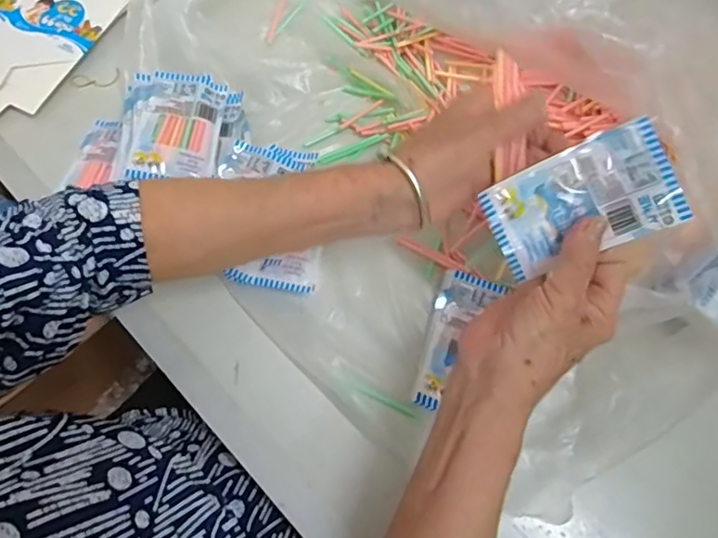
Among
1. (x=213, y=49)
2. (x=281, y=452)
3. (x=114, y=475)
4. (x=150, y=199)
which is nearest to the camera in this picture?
(x=114, y=475)

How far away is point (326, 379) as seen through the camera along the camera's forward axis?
0.42 meters

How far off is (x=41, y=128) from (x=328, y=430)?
0.39m

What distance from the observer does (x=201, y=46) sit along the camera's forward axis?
49.1cm

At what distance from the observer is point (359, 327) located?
0.43 metres

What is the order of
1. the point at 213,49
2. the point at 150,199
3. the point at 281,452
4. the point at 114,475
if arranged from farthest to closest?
the point at 213,49, the point at 281,452, the point at 150,199, the point at 114,475

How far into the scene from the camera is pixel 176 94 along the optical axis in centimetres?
44.3

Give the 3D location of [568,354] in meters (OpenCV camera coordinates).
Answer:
(0.114, 0.046, 0.312)

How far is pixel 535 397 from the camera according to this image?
30.7cm

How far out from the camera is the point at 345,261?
1.442 feet

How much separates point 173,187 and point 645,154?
0.934 feet

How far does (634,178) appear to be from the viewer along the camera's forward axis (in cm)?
32.4

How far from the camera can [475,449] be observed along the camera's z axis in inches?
12.14

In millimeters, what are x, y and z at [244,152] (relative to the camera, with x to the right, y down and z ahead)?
(-95, -97, 439)

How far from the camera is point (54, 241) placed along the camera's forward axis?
29.9 cm

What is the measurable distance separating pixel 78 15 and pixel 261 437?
44.8 cm

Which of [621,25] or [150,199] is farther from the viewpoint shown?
[621,25]

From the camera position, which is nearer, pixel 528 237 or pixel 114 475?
pixel 114 475

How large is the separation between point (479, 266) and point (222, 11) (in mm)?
354

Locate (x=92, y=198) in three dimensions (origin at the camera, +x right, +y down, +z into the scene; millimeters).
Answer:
(-163, -44, 320)

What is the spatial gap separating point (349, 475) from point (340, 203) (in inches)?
7.47

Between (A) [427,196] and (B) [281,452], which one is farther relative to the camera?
(B) [281,452]

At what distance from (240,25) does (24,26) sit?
0.22 metres
